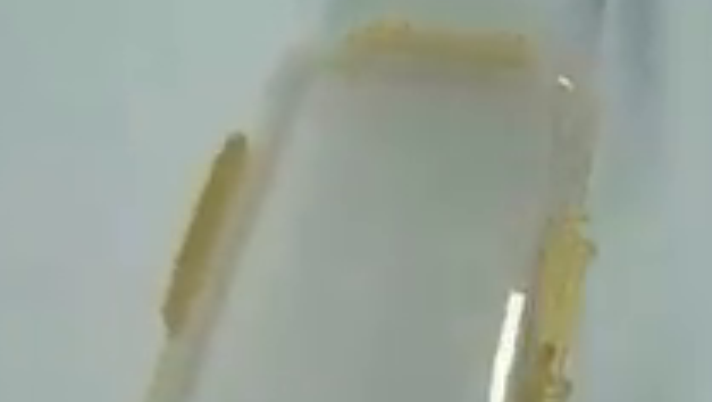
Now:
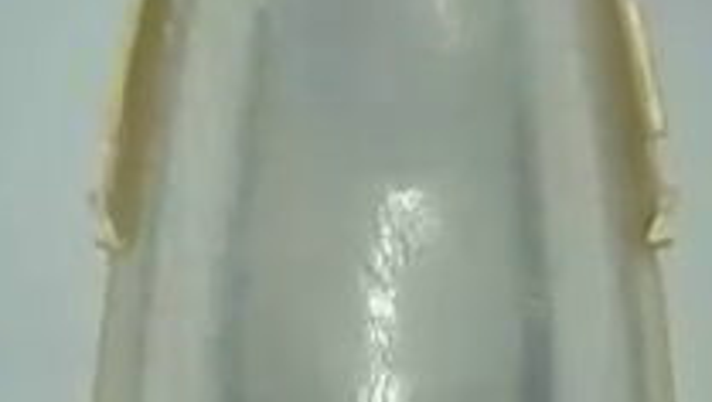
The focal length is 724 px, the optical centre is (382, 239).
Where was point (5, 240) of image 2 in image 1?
[51, 84]
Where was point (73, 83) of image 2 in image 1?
out of view
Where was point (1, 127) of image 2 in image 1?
out of view
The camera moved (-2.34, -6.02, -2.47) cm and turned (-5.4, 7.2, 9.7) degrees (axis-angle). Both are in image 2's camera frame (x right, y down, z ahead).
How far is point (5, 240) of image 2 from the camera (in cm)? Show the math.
In image 1: (51, 84)
Lens distortion: too large to triangulate
Depth by eye ≈ 26.6 cm
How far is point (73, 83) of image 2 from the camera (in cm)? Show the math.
In image 1: out of view, so can't triangulate
Depth by eye ≈ 29.1 cm
